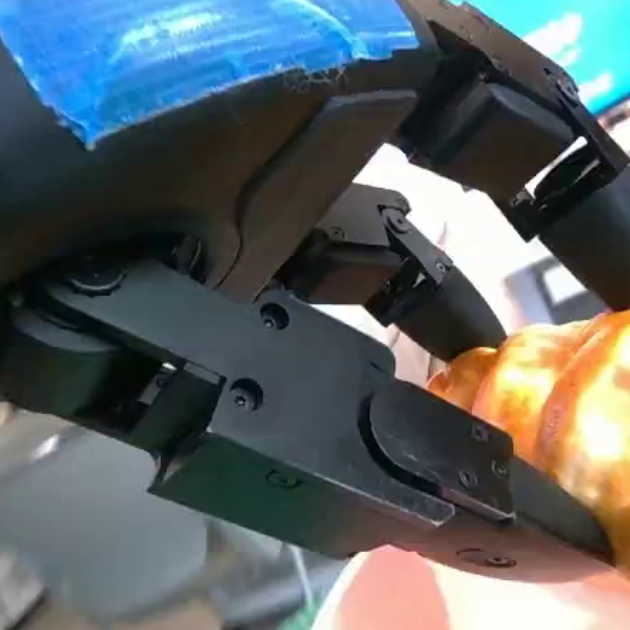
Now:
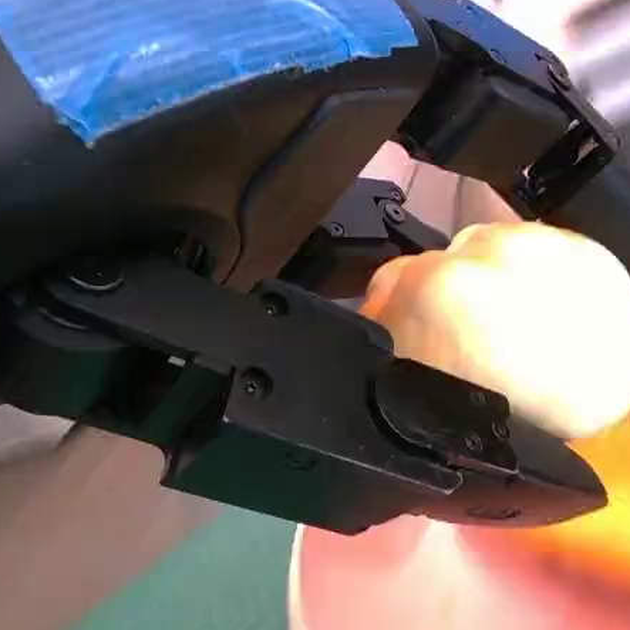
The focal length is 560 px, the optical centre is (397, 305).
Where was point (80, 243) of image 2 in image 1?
on the gripper
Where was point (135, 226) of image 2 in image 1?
on the gripper
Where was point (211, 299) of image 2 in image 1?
on the gripper
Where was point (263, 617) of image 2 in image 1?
out of view
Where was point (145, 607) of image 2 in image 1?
out of view
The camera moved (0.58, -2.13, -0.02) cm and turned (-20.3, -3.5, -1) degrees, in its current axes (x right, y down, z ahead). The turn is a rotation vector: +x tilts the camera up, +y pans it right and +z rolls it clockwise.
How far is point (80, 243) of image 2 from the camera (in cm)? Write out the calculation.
Match in image 1: it moves with the camera, so can't triangulate
Estimated depth ≈ 6.8 cm
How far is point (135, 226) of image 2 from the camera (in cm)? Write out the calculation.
Match in image 1: it moves with the camera, so can't triangulate
Estimated depth ≈ 7.2 cm
